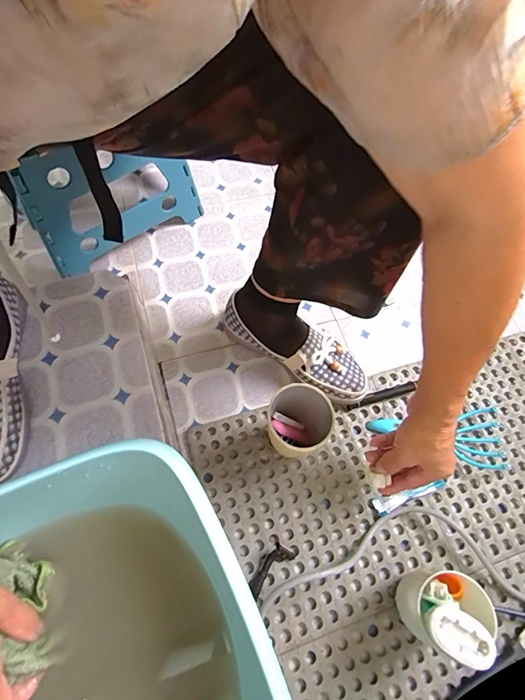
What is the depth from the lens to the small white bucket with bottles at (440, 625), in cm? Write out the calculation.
Edges: (397, 585), (496, 640)
Physical size across the view ≈ 12.3 cm
Size in pixels = sqrt((496 - 397)^2 + (640 - 585)^2) = 113 px
Focal length ≈ 380 px
Depth = focal length * physical size / size in pixels = 380 * 12.3 / 113 = 41.4 cm
